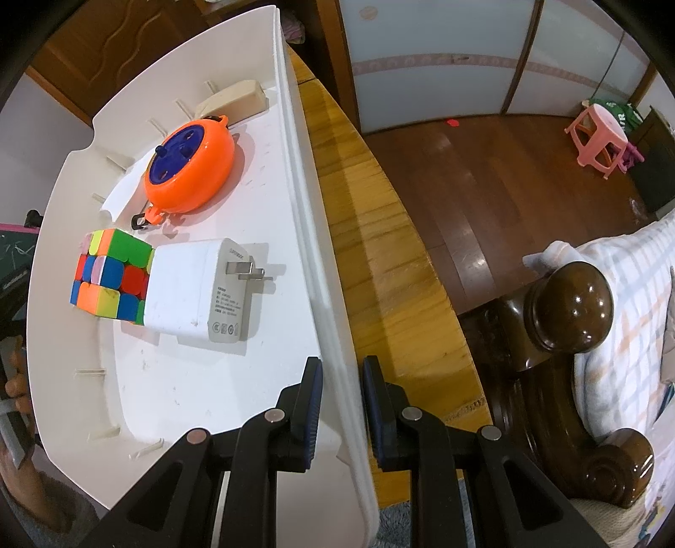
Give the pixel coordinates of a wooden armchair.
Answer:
(574, 337)

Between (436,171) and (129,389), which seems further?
(436,171)

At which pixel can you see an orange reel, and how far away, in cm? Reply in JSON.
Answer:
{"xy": [190, 167], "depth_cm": 12.8}

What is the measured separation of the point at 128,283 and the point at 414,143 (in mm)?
1045

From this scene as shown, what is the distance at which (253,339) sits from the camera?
0.138 metres

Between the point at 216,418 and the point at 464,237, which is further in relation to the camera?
the point at 464,237

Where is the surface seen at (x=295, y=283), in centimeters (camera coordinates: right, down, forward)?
(-2.5, -0.8, 13.9)

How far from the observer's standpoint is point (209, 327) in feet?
0.366

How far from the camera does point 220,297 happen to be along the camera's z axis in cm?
11.8

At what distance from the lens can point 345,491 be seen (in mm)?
113

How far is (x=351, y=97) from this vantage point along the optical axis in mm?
684

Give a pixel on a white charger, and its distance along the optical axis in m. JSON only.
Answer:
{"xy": [198, 291], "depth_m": 0.114}

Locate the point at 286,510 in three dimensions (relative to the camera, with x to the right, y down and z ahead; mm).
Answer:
(-33, 128, 115)

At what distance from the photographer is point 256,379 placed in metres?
0.133

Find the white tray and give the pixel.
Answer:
(325, 270)

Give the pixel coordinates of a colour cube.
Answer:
[112, 270]

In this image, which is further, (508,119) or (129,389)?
(508,119)

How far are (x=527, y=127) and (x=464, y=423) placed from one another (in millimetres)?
1417

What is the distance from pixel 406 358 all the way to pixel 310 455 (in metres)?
0.075

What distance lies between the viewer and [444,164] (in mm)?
839

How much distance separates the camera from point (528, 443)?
1.203 feet

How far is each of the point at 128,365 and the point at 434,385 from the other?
22.0 centimetres

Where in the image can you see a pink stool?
(599, 139)
